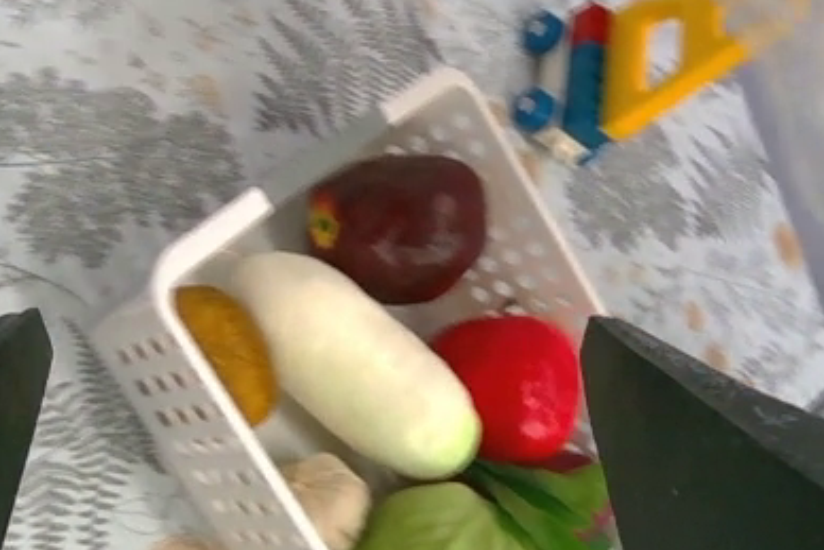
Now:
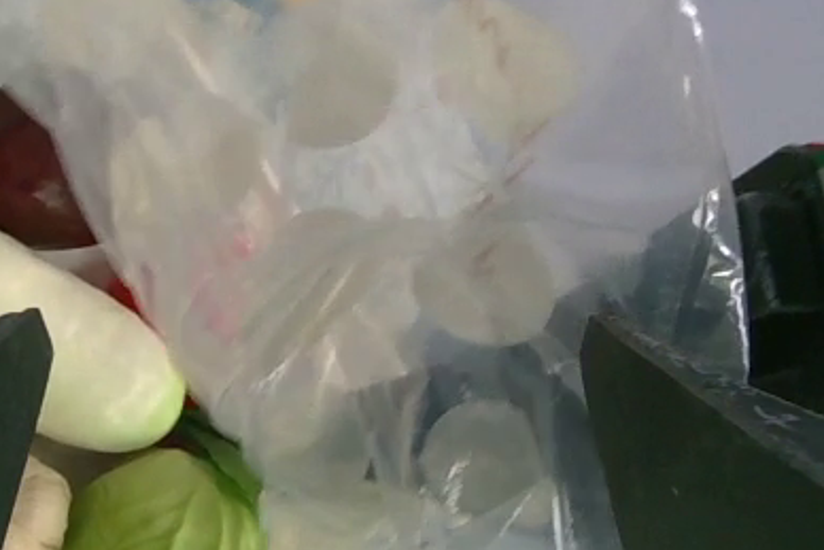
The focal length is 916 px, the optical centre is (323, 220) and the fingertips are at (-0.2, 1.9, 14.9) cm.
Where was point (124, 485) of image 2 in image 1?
[414, 500]
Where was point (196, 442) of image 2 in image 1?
[482, 483]
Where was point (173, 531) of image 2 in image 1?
[448, 541]
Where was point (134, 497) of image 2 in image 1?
[420, 509]
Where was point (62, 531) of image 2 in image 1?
[360, 528]
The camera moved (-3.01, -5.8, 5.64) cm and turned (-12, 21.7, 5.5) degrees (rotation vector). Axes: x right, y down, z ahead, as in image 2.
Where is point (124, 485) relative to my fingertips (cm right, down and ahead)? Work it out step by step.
In image 1: (414, 500)
Lens distortion: small
Corrected for the turn = (414, 500) rotated by (12, -21.7, -5.5) degrees = (80, 310)
Parallax in y = 310 - 485 = -175 px
Pixels from centre = 310 - 220 = 90 px
Depth = (focal length * move down - pixels from centre * move ahead) / parallax = (916 * (-5.8) - 90 * 5.64) / (-175) = (-5312.8 - 507.6) / (-175) = -5820.4 / (-175) = 33.3 cm
Right of the camera = (x - centre x) * depth / focal length = (124 - 323) * 33.3 / 916 = -7.2 cm
Down from the camera = (y - centre y) * depth / focal length = (485 - 220) * 33.3 / 916 = 9.6 cm
From the fingertips = (right, down, depth) - fingertips = (-7.2, 9.6, 33.3) - (-0.2, 1.9, 14.9) = (-7.0, 7.7, 18.4) cm
Between the fingers? no
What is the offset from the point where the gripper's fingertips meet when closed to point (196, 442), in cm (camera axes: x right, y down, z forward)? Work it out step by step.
In image 1: (482, 483)
Lens distortion: small
Corrected for the turn = (482, 483) rotated by (12, -21.7, -5.5) degrees = (145, 284)
Parallax in y = 284 - 442 = -158 px
Pixels from centre = 284 - 220 = 64 px
Depth = (focal length * move down - pixels from centre * move ahead) / parallax = (916 * (-5.8) - 64 * 5.64) / (-158) = (-5312.8 - 360.96) / (-158) = -5673.76 / (-158) = 35.9 cm
Right of the camera = (x - centre x) * depth / focal length = (196 - 323) * 35.9 / 916 = -5.0 cm
Down from the camera = (y - centre y) * depth / focal length = (442 - 220) * 35.9 / 916 = 8.7 cm
From the fingertips = (right, down, depth) - fingertips = (-5.0, 8.7, 35.9) - (-0.2, 1.9, 14.9) = (-4.8, 6.8, 21.0) cm
Between the fingers? no
